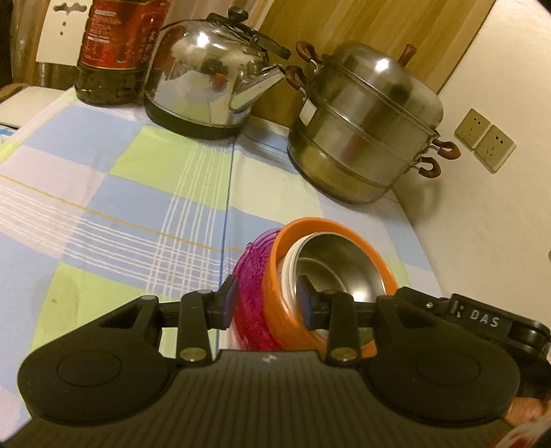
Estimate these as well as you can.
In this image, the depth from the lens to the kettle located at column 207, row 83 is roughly 38.5 cm.
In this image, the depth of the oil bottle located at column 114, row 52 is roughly 31.9 cm.
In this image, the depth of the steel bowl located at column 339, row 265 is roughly 26.2 cm.
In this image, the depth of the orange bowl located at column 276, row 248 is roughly 20.3 cm.
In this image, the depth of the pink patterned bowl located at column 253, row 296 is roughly 21.0 cm.
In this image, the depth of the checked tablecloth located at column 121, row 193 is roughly 29.3 cm.
